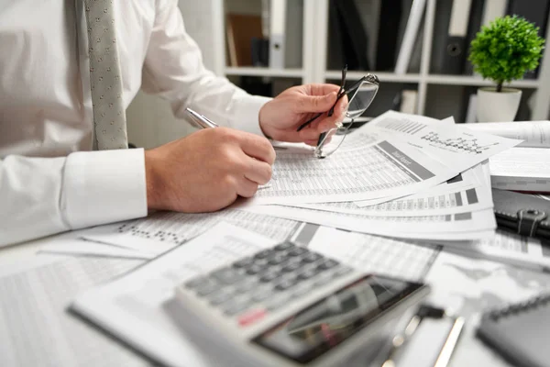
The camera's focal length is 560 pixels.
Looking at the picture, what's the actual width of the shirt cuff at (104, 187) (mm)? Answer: 75 millimeters.
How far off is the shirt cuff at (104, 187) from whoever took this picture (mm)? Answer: 559 millimeters.
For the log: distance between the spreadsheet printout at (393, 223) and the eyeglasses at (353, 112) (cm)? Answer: 25.8 centimeters.
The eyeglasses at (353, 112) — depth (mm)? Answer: 771 millimeters.
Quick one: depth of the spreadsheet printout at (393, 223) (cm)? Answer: 55.2 centimeters.
